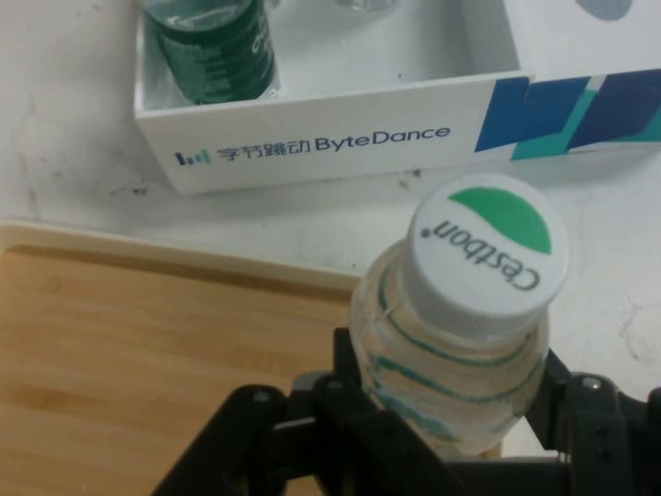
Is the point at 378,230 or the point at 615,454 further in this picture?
the point at 378,230

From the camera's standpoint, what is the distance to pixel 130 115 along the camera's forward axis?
1.320ft

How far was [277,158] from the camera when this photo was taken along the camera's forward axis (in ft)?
1.151

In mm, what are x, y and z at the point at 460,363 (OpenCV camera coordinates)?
(28, 26, 138)

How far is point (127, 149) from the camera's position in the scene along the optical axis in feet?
1.287

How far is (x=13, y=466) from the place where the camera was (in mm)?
316

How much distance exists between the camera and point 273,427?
12.6 centimetres

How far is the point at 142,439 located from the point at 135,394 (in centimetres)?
2.4

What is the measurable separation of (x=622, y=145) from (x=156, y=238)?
0.279 meters

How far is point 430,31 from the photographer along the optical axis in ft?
1.346

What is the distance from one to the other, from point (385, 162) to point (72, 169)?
193 millimetres

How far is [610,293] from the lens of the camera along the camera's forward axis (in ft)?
1.111

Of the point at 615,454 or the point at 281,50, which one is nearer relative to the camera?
the point at 615,454

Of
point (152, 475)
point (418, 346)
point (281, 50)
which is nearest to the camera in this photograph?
point (418, 346)

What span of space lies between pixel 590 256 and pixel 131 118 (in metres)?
0.289

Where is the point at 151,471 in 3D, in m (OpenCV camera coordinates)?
(-0.089, 0.111, 0.312)

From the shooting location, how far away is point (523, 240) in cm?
12.3

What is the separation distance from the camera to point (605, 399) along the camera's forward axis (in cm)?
13.3

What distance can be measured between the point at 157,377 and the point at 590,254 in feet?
0.800

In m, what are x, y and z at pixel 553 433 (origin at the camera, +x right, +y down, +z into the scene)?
(0.054, 0.046, 0.154)

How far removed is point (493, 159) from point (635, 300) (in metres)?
0.110

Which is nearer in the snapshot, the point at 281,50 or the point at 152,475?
the point at 152,475

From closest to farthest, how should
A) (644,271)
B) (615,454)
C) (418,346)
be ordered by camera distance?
(615,454) → (418,346) → (644,271)
